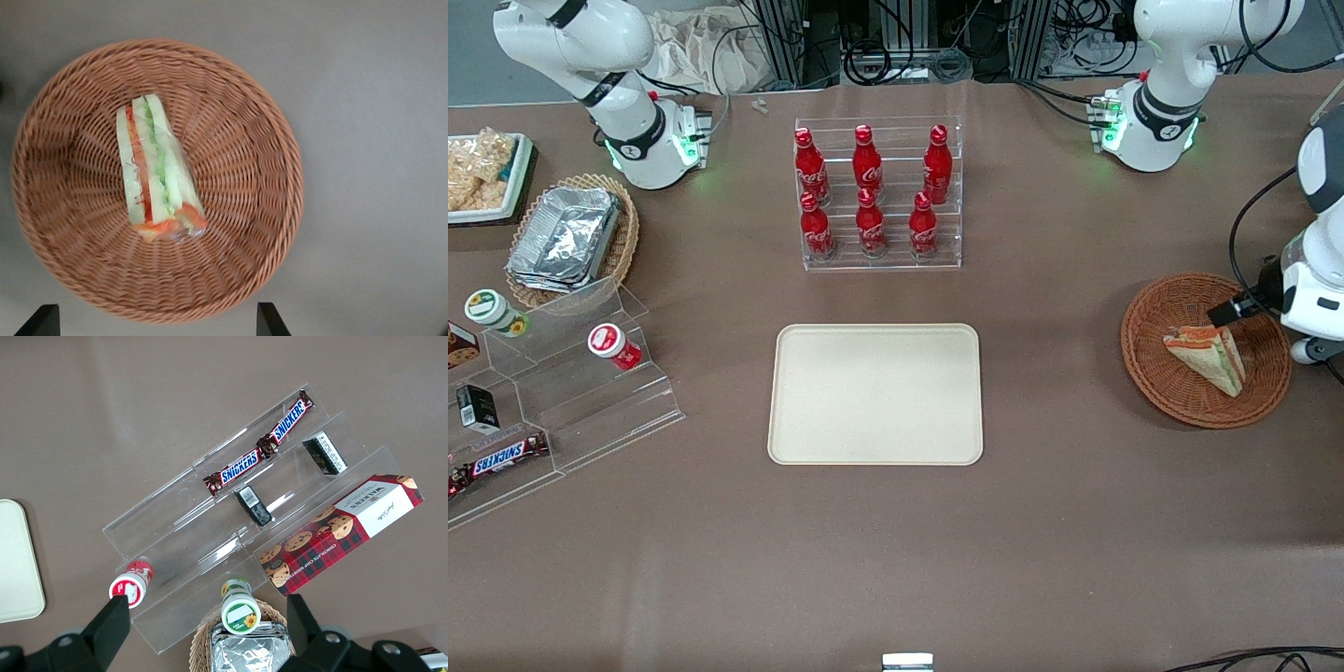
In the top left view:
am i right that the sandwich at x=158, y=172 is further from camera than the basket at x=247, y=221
nope
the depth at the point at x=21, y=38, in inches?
roughly 14.1 in
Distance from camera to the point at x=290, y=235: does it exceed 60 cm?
nope
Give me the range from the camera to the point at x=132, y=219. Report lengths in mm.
roughly 263 mm
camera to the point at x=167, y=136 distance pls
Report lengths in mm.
roughly 315 mm
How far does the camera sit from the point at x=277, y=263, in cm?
roughly 35.3 cm
